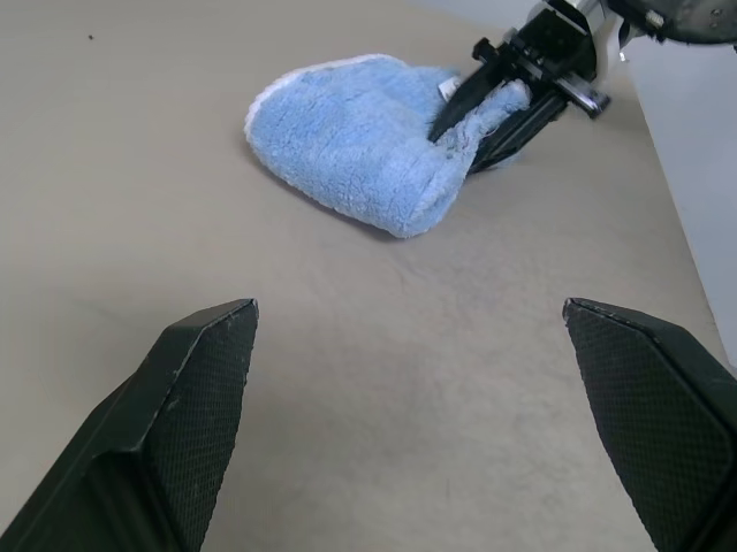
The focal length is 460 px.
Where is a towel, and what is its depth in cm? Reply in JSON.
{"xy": [339, 129], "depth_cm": 23.6}
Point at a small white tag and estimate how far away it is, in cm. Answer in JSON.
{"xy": [449, 86], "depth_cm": 28.6}
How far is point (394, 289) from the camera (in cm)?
21.4
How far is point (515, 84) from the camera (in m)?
0.265
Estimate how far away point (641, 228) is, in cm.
28.0
